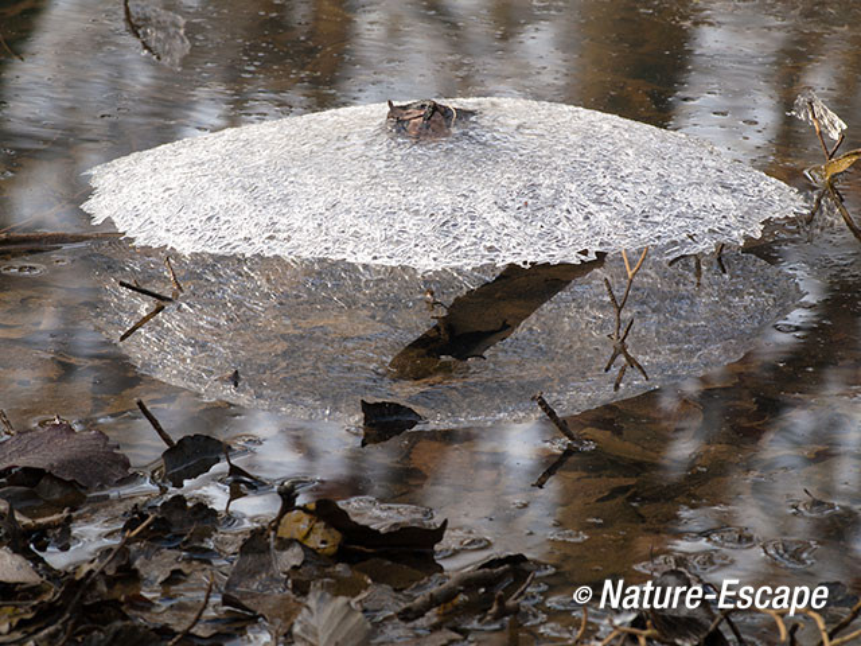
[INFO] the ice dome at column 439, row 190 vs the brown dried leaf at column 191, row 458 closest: brown dried leaf
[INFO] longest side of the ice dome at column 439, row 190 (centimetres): 38.0
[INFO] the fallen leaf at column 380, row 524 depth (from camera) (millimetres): 679
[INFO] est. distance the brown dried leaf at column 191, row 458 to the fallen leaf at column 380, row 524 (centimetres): 9.5
